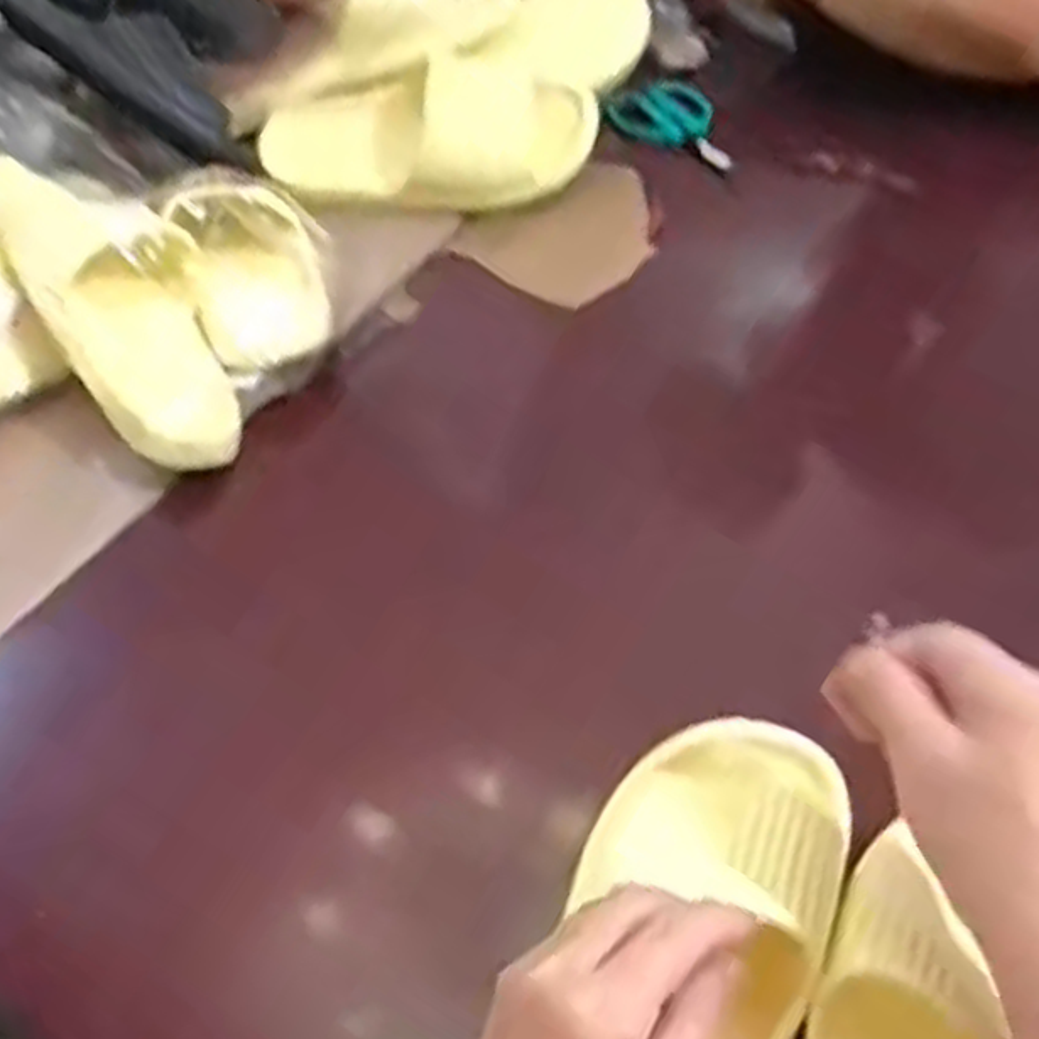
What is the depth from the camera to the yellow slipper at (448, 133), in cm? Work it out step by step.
Edge pixels: (266, 120), (594, 144)
Physical span parallel to the image plane ~ 25.9 cm
Apparent span = sqrt((594 - 266)**2 + (144 - 120)**2) = 329 px
Focal length ~ 1110 px
Depth = focal length * physical span / apparent span = 1110 * 25.9 / 329 = 87.4 cm
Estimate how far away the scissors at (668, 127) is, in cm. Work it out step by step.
Edge pixels: (603, 112), (732, 161)
Physical span parallel to the image plane ~ 11.6 cm
Apparent span = sqrt((732 - 603)**2 + (161 - 112)**2) = 138 px
Depth = focal length * physical span / apparent span = 1110 * 11.6 / 138 = 93.3 cm
